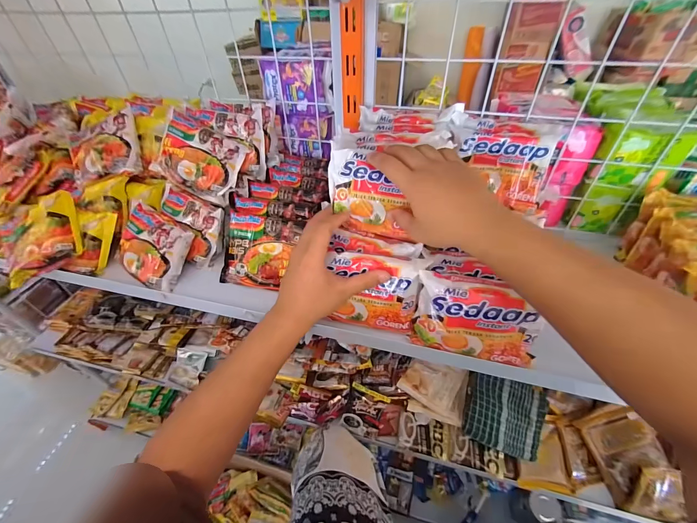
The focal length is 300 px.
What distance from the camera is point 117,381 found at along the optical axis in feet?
3.823

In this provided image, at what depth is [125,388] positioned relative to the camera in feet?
3.623

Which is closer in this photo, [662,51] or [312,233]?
[312,233]

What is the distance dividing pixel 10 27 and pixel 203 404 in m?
0.779

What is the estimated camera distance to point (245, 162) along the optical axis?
500mm

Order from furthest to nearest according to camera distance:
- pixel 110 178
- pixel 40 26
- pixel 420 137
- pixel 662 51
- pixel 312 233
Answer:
pixel 662 51 > pixel 40 26 > pixel 110 178 > pixel 420 137 > pixel 312 233

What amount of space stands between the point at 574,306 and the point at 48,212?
0.647 meters

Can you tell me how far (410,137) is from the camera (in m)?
0.393

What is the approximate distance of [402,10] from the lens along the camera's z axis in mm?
1677

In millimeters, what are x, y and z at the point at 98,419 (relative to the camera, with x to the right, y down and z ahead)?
(-873, 551, 1051)

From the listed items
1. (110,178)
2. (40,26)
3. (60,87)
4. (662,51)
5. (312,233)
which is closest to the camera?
(312,233)

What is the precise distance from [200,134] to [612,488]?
38.34 inches

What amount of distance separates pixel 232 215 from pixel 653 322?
1.483 ft

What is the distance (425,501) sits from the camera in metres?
0.877

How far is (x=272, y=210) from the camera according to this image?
1.467ft

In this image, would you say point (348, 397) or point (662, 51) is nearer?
point (348, 397)

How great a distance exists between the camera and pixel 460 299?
32.1cm

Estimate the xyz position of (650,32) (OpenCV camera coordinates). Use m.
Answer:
(1.476, -1.119, 1.472)

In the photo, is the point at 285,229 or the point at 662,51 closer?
the point at 285,229

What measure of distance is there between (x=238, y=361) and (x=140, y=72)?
0.574 meters

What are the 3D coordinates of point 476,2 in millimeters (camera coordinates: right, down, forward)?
(734, -1490, 1733)

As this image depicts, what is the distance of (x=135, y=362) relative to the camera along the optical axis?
2.505ft

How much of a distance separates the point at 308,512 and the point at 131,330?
67.6cm
